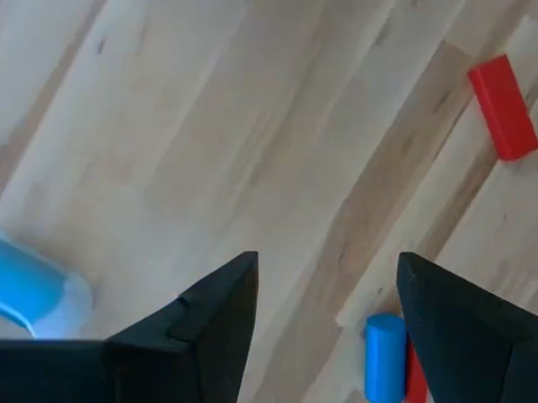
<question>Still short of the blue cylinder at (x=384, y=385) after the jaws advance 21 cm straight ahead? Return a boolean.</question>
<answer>False</answer>
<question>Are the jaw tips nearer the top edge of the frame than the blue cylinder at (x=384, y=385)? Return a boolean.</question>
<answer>True.</answer>
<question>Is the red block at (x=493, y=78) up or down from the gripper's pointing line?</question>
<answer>Shift up.</answer>
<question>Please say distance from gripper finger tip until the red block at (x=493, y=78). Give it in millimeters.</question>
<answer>About 231 mm straight-line.</answer>
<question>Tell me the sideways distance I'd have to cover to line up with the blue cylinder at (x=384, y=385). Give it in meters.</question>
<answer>About 0.054 m right, I think.</answer>
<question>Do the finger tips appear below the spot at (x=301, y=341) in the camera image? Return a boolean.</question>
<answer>False.</answer>
